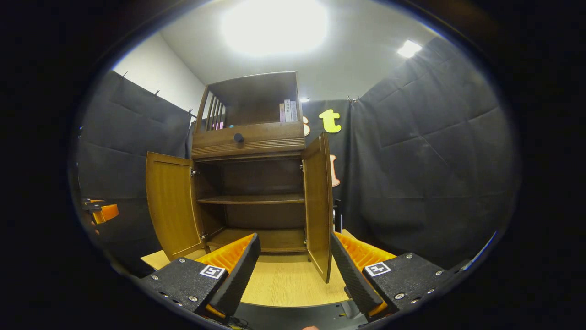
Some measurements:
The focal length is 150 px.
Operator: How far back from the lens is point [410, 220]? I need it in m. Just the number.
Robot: 0.55
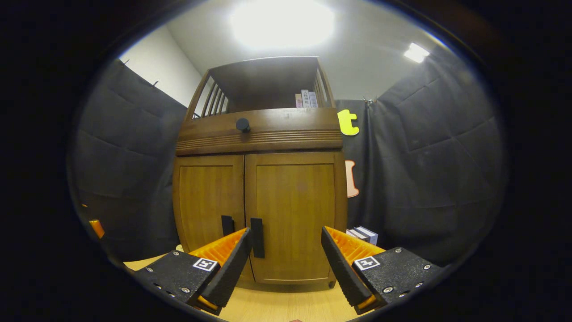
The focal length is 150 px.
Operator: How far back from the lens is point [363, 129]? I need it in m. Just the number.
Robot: 1.10
